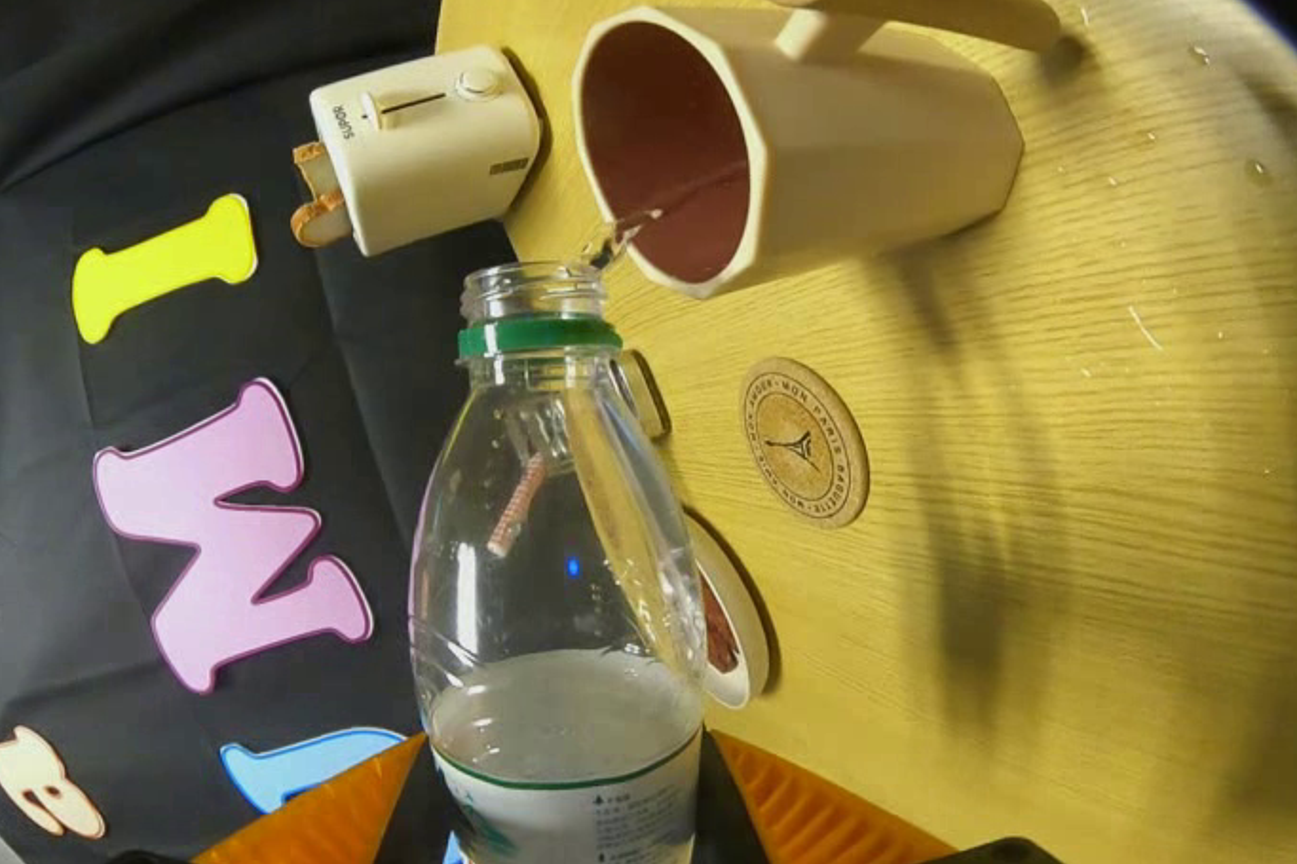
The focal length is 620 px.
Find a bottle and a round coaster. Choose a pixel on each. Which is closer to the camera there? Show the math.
Bottle: at (559, 629), depth: about 10.3 cm
Round coaster: at (796, 420), depth: about 29.4 cm
Depths: 10.3 < 29.4
Closer: bottle
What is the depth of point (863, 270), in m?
0.213
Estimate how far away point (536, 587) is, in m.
0.103
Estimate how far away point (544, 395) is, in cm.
10.7
